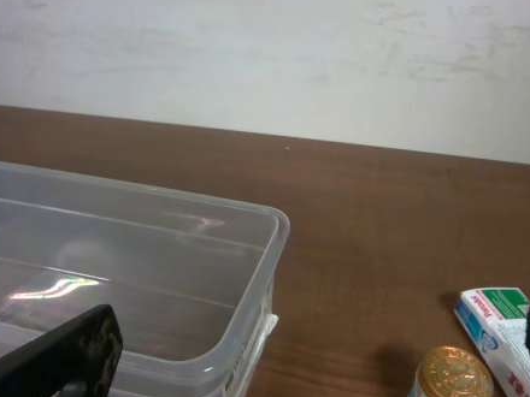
**Question:** Is the gold-capped jar closer to the left or right edge of the photo?
**Answer:** Right

**Question:** If you counted objects on each side of the photo's vertical midline, which side's count, left or right, would include the container located at <52, 243>?
**Answer:** Left

**Question:** If the container located at <52, 243> had to be moved to sit on the centre marker, should it go left or right?
**Answer:** Right

**Question:** Which side of the gold-capped jar would you tap to send it away from the middle of the picture, right or left?
**Answer:** Left

